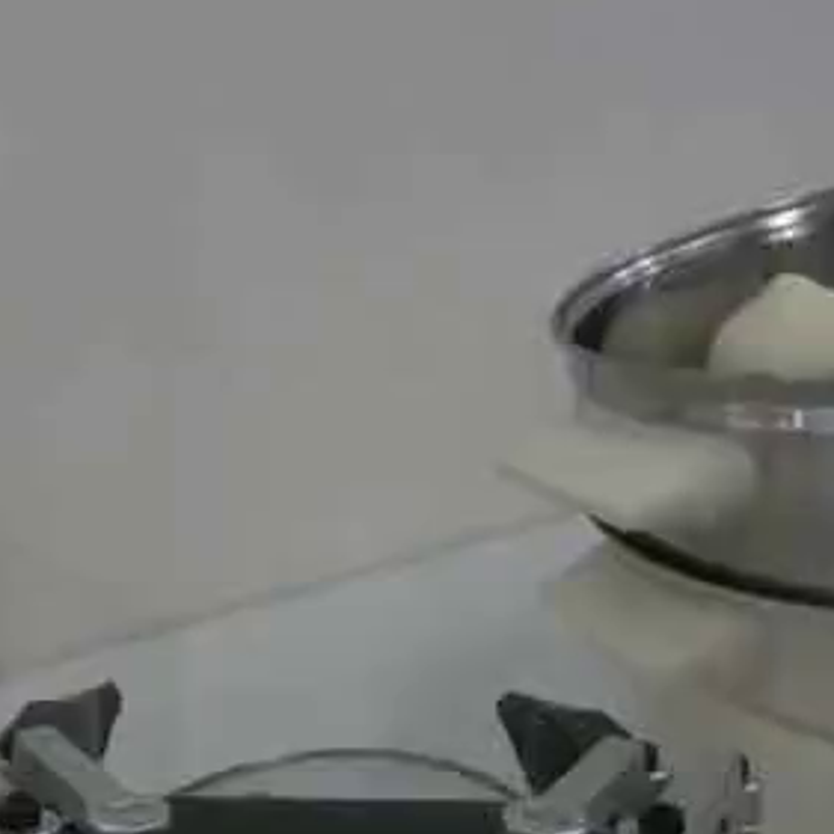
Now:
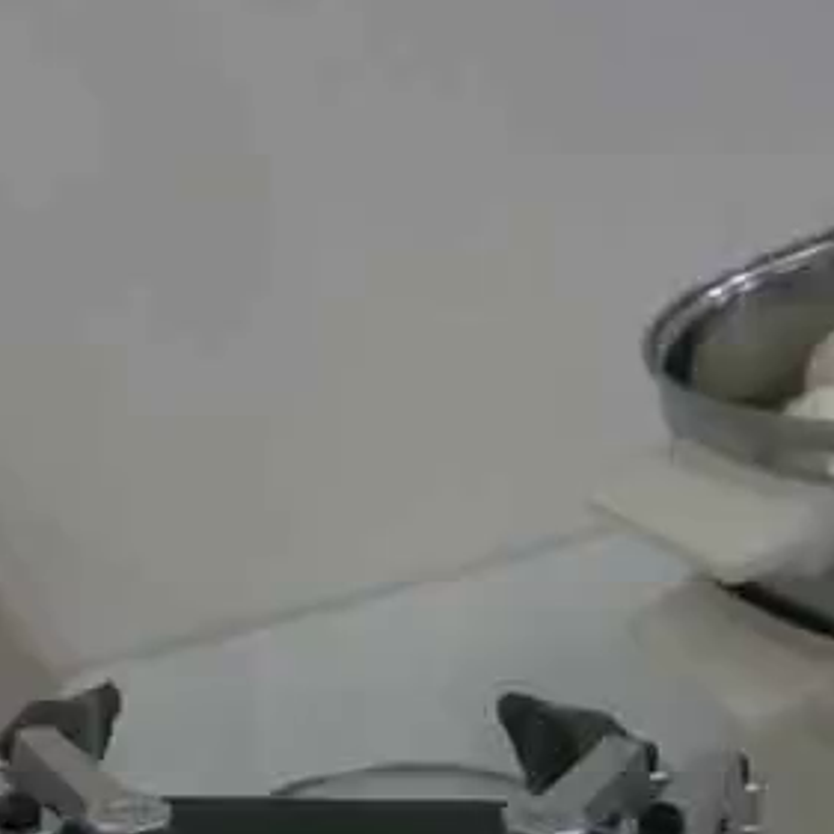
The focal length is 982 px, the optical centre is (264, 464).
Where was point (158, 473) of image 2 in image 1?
[81, 470]
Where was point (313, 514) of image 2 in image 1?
[237, 511]
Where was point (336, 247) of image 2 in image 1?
[259, 242]
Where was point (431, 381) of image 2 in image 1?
[354, 376]
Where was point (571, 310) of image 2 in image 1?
[489, 305]
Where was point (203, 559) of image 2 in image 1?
[127, 557]
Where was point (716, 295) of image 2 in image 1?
[623, 277]
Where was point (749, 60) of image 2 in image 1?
[655, 64]
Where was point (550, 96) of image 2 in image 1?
[466, 95]
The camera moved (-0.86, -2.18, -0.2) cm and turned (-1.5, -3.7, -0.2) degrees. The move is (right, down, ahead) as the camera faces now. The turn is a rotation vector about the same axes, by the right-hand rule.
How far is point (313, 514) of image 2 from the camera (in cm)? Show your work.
Same point in image 1: (237, 511)
Lens distortion: small
With the camera's turn undone = (237, 511) rotated by (1.5, 3.7, 0.2) degrees = (300, 485)
Disparity in y = 485 - 514 = -29 px
Pixels from centre = 485 - 464 = 21 px
Depth = (focal length * move down - pixels from centre * move ahead) / disparity = (982 * (-2.18) - 21 * (-0.2)) / (-29) = (-2140.76 - (-4.2)) / (-29) = -2136.56 / (-29) = 73.7 cm
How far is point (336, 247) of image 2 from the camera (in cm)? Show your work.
Same point in image 1: (259, 242)
Lens distortion: small
With the camera's turn undone = (259, 242) rotated by (1.5, 3.7, 0.2) degrees = (323, 214)
Disparity in y = 214 - 247 = -33 px
Pixels from centre = 214 - 464 = -250 px
Depth = (focal length * move down - pixels from centre * move ahead) / disparity = (982 * (-2.18) - (-250) * (-0.2)) / (-33) = (-2140.76 - 50) / (-33) = -2190.76 / (-33) = 66.4 cm
